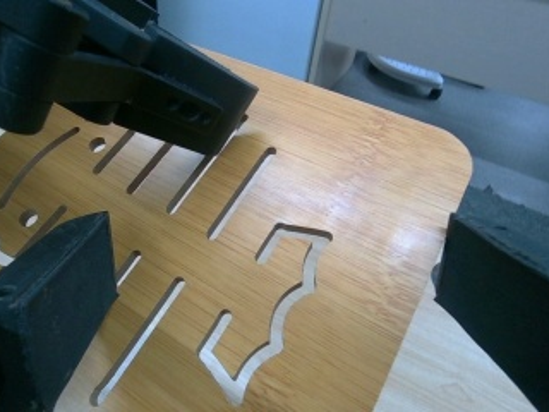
- Could you check which is nearer to the camera, the spot at (297, 66) or the spot at (304, 172)? Tell me briefly.
- Should be the spot at (304, 172).
- Find which of the spot at (347, 340) and the spot at (534, 42) lies farther from the camera. Tell me briefly.
- The spot at (534, 42) lies farther out.
- Please estimate how far the spot at (479, 251) lies from the spot at (297, 66). Round it. Tell me briefly.
- 153 centimetres or so.
